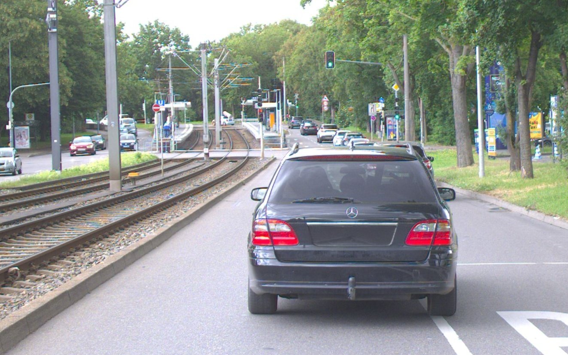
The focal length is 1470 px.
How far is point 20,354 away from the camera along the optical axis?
10566 mm

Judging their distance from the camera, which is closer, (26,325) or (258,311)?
(26,325)

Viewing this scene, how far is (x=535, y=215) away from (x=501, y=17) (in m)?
7.99

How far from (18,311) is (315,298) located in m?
2.76

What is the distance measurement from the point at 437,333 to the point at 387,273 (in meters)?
0.89

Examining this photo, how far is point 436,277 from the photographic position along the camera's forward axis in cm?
1155

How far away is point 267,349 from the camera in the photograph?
10923 mm

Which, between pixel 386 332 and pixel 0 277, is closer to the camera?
pixel 386 332

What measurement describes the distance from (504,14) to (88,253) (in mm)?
18653

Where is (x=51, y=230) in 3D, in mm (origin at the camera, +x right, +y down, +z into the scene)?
(-3879, 872, 24649)

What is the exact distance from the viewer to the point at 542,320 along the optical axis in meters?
12.7

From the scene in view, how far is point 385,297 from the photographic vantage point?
11.5 metres

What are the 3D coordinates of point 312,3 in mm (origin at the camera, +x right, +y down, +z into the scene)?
(1127, -6911, 58634)

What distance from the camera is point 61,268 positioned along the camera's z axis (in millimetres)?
16897

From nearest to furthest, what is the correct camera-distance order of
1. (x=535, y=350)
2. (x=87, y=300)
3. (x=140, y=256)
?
(x=535, y=350)
(x=87, y=300)
(x=140, y=256)

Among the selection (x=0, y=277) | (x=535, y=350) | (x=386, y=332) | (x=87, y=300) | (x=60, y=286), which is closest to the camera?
(x=535, y=350)

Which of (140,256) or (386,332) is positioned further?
(140,256)

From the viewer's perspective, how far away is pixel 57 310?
40.5 feet

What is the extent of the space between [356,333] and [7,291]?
4.12 meters

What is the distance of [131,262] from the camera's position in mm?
17138

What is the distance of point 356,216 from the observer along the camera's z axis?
38.0 ft

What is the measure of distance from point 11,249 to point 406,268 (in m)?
10.5

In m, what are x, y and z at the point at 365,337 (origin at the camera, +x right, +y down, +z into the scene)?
(0.64, 1.25, 11.61)
